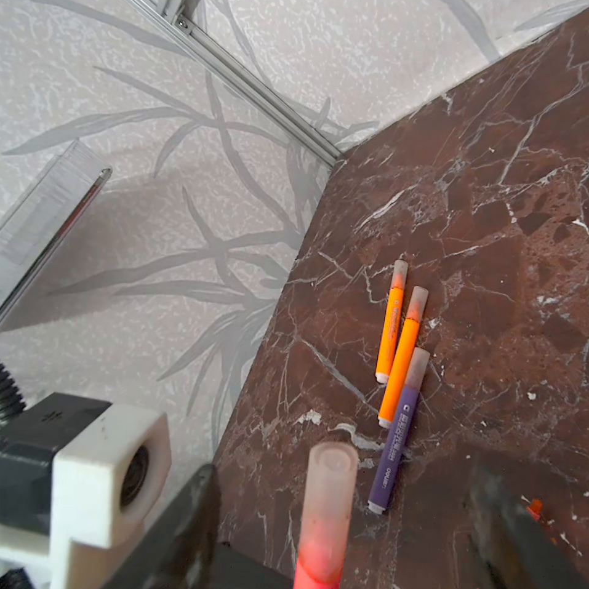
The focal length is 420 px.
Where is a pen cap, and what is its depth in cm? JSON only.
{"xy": [330, 456], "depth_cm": 8.7}
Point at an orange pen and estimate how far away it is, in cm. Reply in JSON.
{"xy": [388, 346], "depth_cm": 42.6}
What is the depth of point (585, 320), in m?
0.295
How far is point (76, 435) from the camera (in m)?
0.133
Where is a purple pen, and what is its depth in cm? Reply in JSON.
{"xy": [408, 400], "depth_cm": 37.1}
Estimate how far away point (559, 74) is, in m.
0.449
